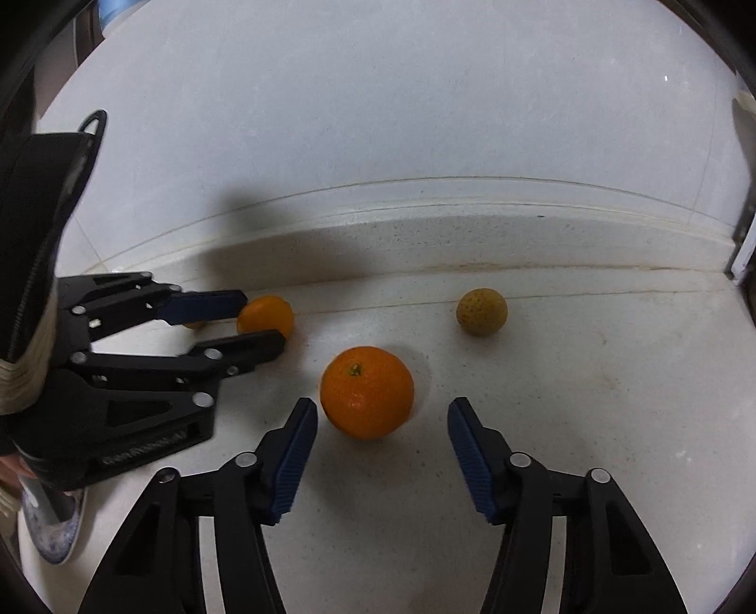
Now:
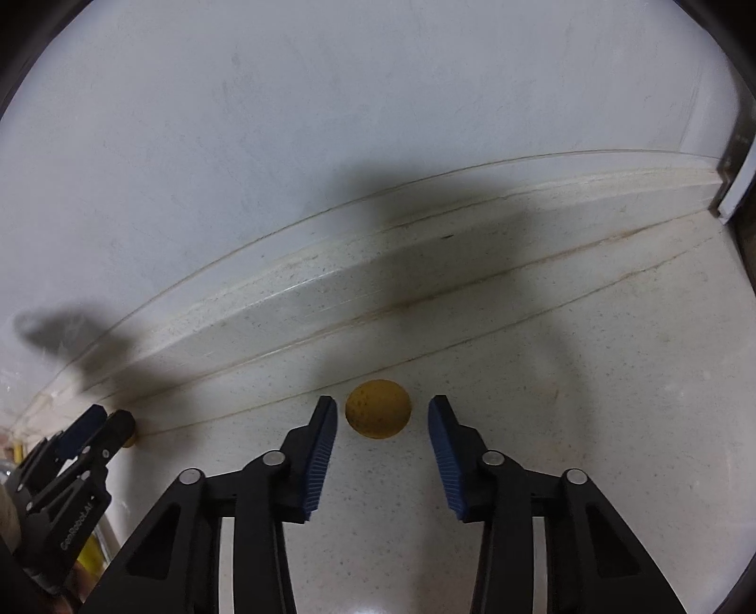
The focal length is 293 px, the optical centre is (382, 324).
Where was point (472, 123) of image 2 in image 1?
[561, 152]
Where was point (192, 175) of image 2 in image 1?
[412, 116]
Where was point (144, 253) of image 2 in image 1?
[344, 149]
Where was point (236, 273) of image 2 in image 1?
[399, 195]
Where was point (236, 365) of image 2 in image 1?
[352, 277]
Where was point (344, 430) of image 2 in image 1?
[444, 331]
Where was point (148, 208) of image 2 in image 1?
[371, 121]
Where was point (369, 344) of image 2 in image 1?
[470, 282]
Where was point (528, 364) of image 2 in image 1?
[580, 318]
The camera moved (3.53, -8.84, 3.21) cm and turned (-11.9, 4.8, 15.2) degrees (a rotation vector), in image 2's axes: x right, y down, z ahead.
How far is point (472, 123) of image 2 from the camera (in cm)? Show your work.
Same point in image 1: (561, 152)
Lens distortion: too large to triangulate
Depth by eye ≈ 8.3 cm
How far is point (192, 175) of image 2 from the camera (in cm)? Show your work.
Same point in image 1: (412, 116)
Lens distortion: too large to triangulate
Depth by eye ≈ 7.2 cm
